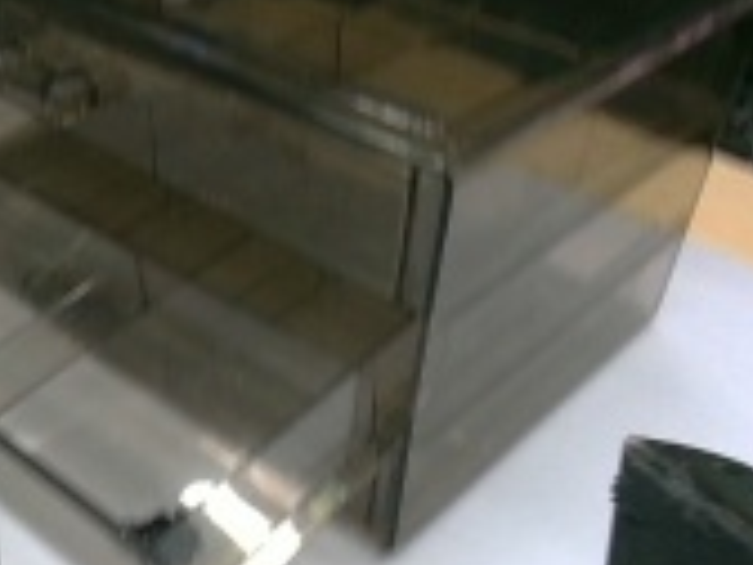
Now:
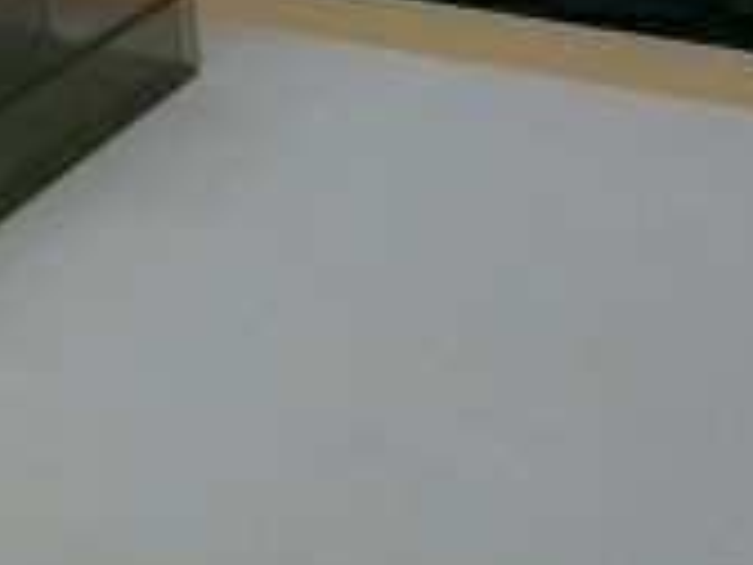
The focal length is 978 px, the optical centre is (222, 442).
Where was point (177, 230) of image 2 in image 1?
out of view
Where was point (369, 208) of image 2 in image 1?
out of view
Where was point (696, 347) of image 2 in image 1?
out of view
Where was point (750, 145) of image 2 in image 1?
out of view
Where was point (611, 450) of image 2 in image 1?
out of view
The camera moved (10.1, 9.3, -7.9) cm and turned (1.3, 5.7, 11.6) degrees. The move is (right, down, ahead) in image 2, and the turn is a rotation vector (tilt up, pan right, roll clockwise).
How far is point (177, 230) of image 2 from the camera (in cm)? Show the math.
In image 1: out of view, so can't triangulate
Depth by eye: about 30.6 cm
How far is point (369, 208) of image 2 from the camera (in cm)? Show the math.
In image 1: out of view, so can't triangulate
Depth by eye: about 30.4 cm
